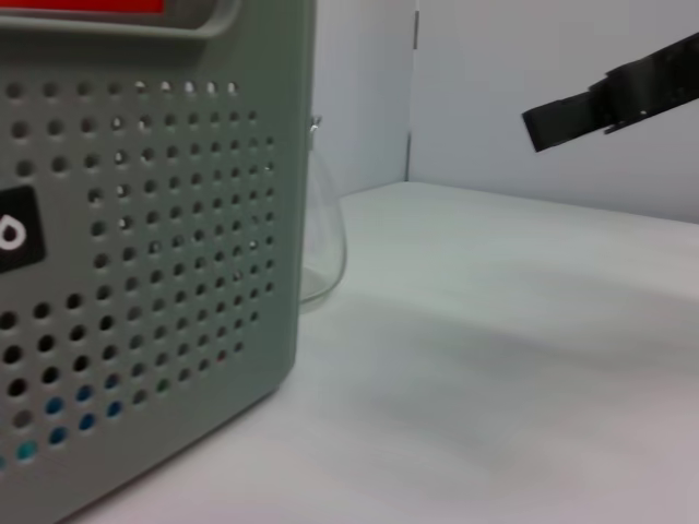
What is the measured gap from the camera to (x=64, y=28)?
6.86 inches

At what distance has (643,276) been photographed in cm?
51.3

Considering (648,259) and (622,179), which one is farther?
(622,179)

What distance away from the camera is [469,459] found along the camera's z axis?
0.27 m

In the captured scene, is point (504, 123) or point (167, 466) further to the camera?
point (504, 123)

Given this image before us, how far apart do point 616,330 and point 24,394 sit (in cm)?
33.7

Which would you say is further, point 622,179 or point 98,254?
point 622,179

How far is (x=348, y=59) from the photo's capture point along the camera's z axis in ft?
2.35

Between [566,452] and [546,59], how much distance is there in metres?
0.57

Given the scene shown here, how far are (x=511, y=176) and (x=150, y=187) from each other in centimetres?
64.5

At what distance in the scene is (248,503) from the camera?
0.789ft

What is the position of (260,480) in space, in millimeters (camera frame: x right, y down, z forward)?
(-31, 81, 253)

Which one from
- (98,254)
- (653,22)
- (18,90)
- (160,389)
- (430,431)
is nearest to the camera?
(18,90)

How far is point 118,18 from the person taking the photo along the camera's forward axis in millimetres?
377

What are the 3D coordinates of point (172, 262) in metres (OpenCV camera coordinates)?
(-0.059, -0.001, 0.230)

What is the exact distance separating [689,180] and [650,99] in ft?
1.67

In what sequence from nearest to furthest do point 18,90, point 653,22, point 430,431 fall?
point 18,90, point 430,431, point 653,22

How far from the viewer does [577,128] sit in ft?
0.92

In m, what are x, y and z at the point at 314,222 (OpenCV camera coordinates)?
(-0.019, -0.029, 0.440)

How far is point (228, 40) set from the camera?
0.23 m

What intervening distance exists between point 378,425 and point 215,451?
71 millimetres

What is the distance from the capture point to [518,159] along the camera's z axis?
0.79 meters

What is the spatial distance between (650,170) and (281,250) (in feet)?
1.88
